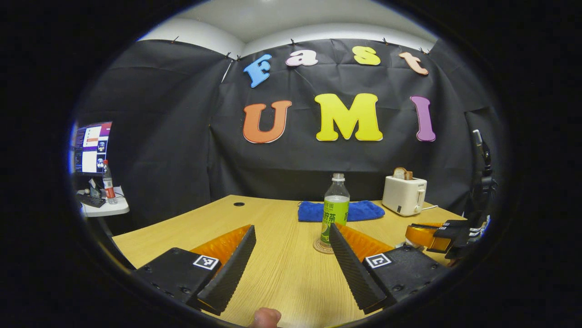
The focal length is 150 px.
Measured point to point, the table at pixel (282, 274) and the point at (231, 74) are 133.0 cm apart.
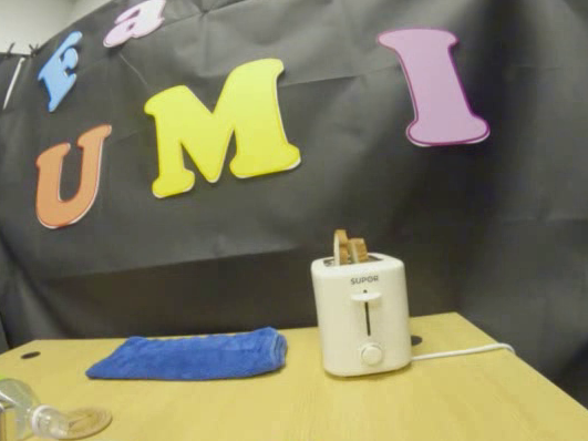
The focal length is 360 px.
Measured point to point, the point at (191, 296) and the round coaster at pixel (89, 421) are 43.1 cm apart.
